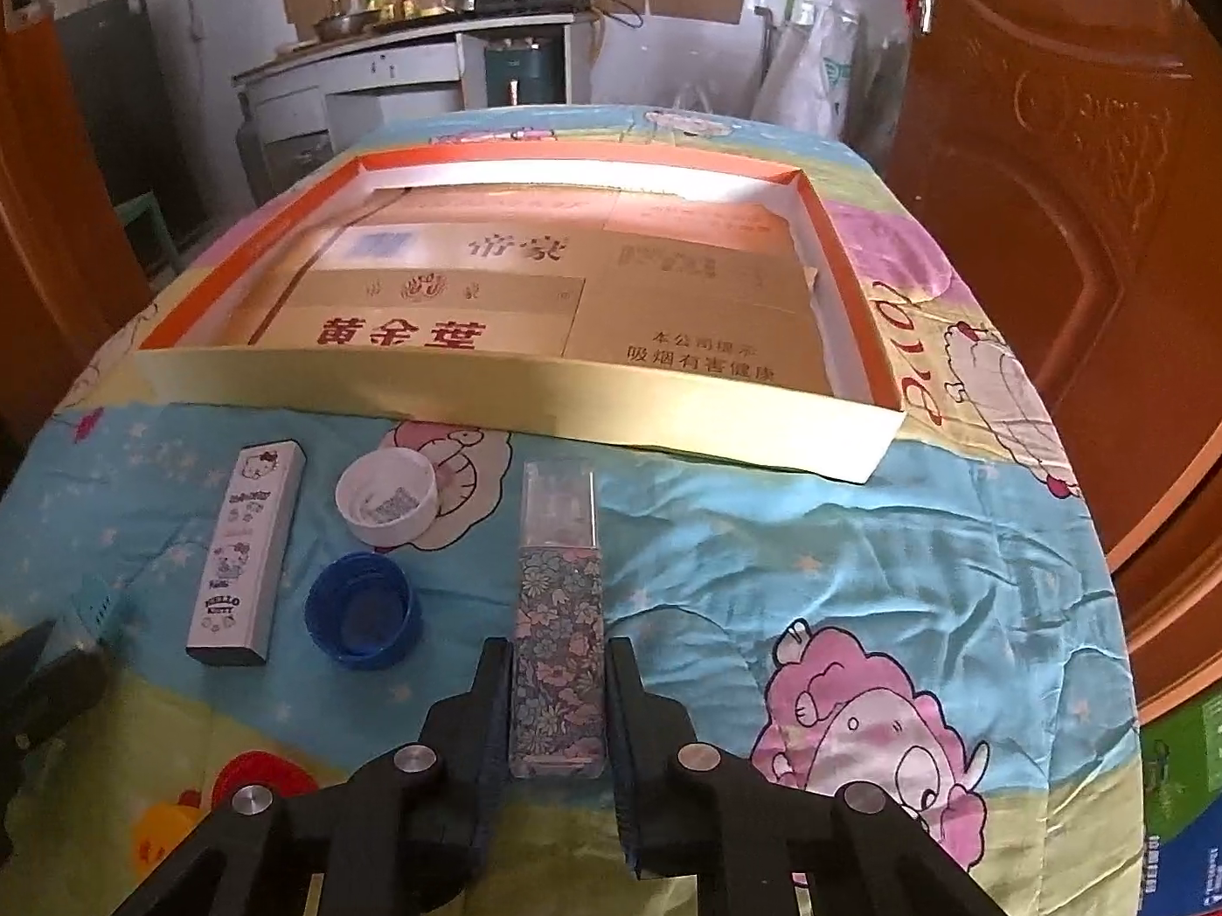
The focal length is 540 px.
Question: open gripper how much for the white cap at pixel [385, 494] in inches?
Answer: ~1.2 inches

Question: Tell me the distance between the camera and the colourful cartoon cloth at pixel [919, 632]. In inches, please.
Answer: ~5.1 inches

